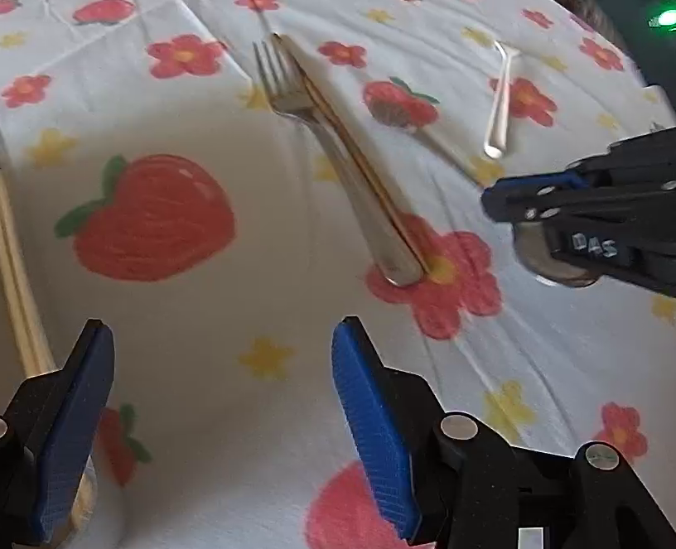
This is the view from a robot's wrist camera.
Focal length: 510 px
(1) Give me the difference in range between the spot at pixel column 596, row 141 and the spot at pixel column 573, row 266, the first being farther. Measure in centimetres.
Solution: 16.2 cm.
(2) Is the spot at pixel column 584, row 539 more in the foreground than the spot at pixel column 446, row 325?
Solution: Yes.
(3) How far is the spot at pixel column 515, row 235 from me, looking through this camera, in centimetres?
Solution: 22.2 cm.
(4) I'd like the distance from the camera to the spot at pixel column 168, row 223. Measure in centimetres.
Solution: 22.9 cm.
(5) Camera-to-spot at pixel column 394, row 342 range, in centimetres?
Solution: 21.7 cm.
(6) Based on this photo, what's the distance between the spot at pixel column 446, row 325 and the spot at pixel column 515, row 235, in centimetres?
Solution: 5.0 cm.
